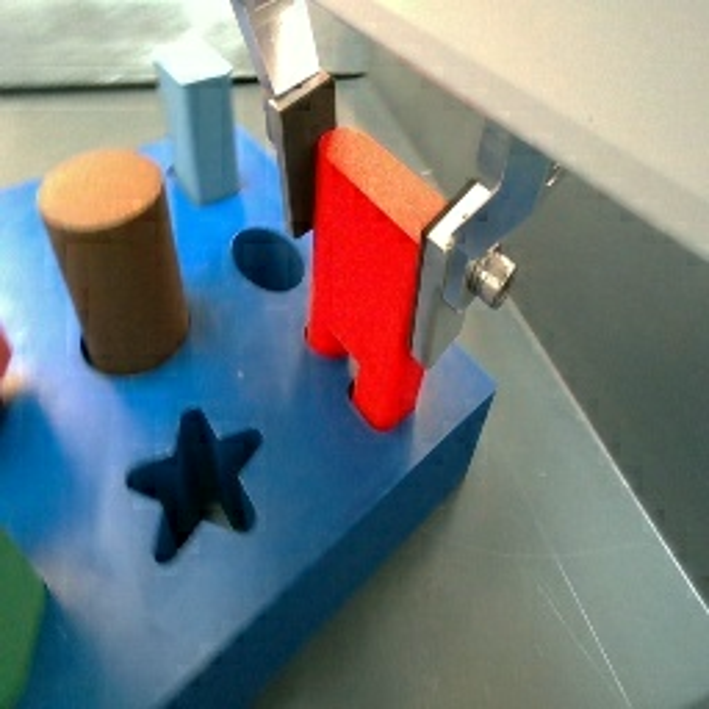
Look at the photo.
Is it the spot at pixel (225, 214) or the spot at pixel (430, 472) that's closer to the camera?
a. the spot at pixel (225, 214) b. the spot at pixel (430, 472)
b.
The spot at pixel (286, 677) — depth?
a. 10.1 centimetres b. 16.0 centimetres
b.
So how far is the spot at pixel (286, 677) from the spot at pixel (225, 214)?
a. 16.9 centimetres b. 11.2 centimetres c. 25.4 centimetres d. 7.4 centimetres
a.
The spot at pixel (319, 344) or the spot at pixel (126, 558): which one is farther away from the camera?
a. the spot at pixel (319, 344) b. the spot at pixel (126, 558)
a.
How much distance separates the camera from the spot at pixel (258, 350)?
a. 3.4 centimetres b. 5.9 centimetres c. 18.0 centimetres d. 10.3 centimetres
c.
